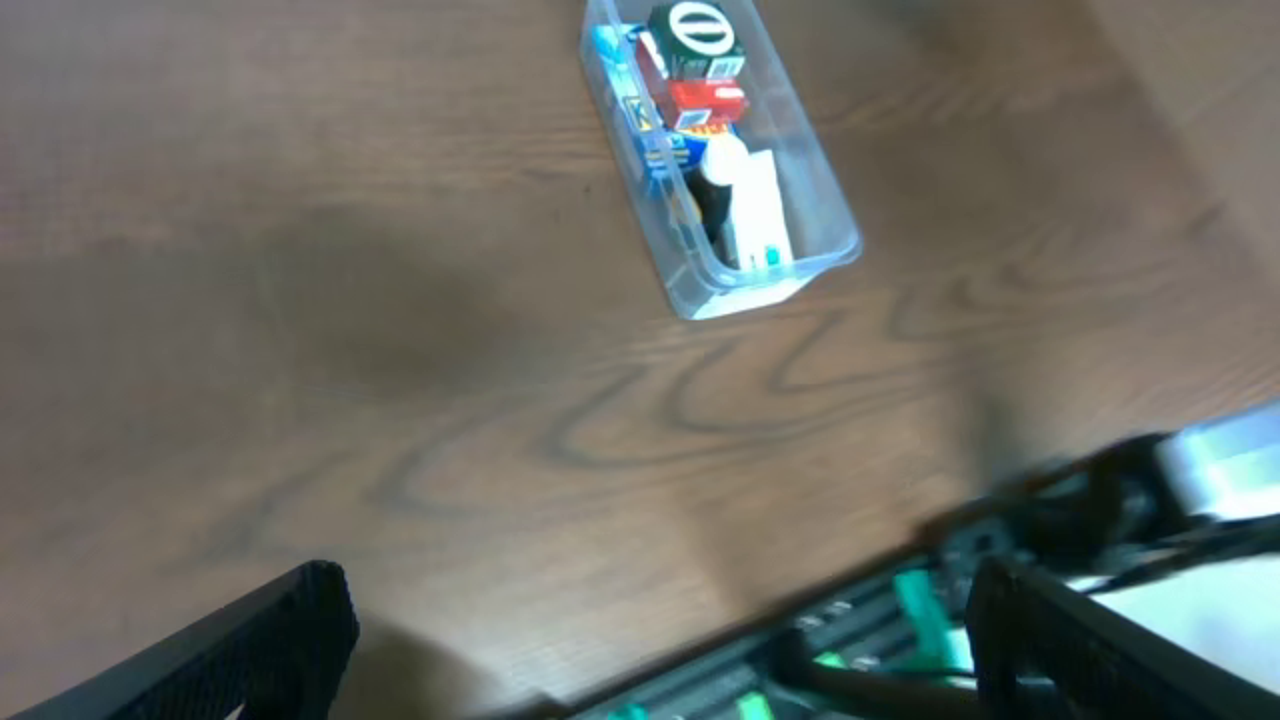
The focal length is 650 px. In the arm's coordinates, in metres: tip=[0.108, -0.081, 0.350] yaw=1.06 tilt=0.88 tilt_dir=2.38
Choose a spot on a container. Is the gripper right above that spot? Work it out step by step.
Container: at (717, 289)
Spot straight below the gripper: (480, 614)
Gap right in the picture ≈ 0.138 m
Gap up in the picture ≈ 0.216 m
Picture right, in the arm's axes = (cos(yaw), sin(yaw)) = (cos(1.06), sin(1.06)) = (0.489, 0.872)
Picture up, in the arm's axes = (-sin(yaw), cos(yaw)) = (-0.872, 0.489)
Move = gap right * picture right + gap up * picture up = 0.138 * (0.489, 0.872) + 0.216 * (-0.872, 0.489) = (-0.121, 0.226) m
Goal = tip + move = (0.108, -0.081) + (-0.121, 0.226) = (-0.013, 0.145) m
Length of the move = sqrt((-0.121)^2 + 0.226^2) = 0.256 m
Lined up (within 0.02 m)? 0.256 >= 0.02, so no
